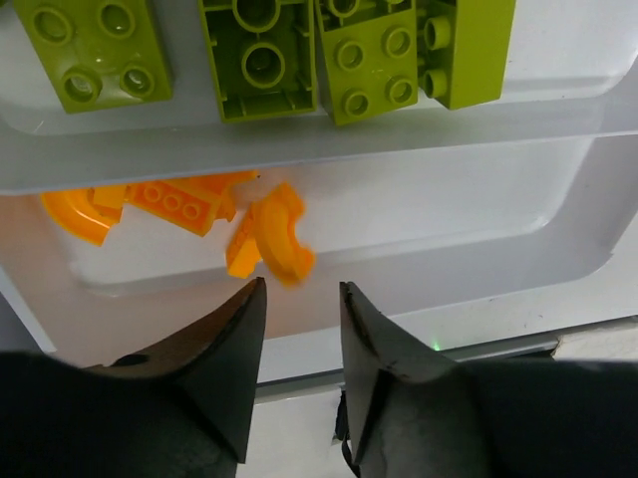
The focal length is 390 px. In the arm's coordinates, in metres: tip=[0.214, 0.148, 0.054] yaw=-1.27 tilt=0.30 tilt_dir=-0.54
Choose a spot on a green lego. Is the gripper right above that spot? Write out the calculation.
Green lego: at (98, 49)
Spot straight below the gripper: (296, 265)
Error right in the image ≈ -0.051 m
Error up in the image ≈ 0.083 m
Image right, in the arm's axes = (cos(yaw), sin(yaw)) = (cos(-1.27), sin(-1.27)) = (0.296, -0.955)
Image up, in the arm's axes = (-sin(yaw), cos(yaw)) = (0.955, 0.296)
Move = error right × image right + error up × image up = -0.051 × (0.296, -0.955) + 0.083 × (0.955, 0.296) = (0.064, 0.073) m
Target = tip + move = (0.214, 0.148) + (0.064, 0.073) = (0.278, 0.221) m
Length of the move = √(0.064² + 0.073²) = 0.097 m
Lined up (within 0.02 m)? 0.097 ≥ 0.02, so no
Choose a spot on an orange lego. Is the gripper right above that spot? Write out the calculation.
Orange lego: at (72, 209)
Spot straight below the gripper: (296, 265)
Error right in the image ≈ -0.084 m
Error up in the image ≈ 0.022 m
Image right, in the arm's axes = (cos(yaw), sin(yaw)) = (cos(-1.27), sin(-1.27)) = (0.296, -0.955)
Image up, in the arm's axes = (-sin(yaw), cos(yaw)) = (0.955, 0.296)
Move = error right × image right + error up × image up = -0.084 × (0.296, -0.955) + 0.022 × (0.955, 0.296) = (-0.004, 0.087) m
Target = tip + move = (0.214, 0.148) + (-0.004, 0.087) = (0.210, 0.235) m
Length of the move = √((-0.004)² + 0.087²) = 0.087 m
Lined up (within 0.02 m)? 0.087 ≥ 0.02, so no
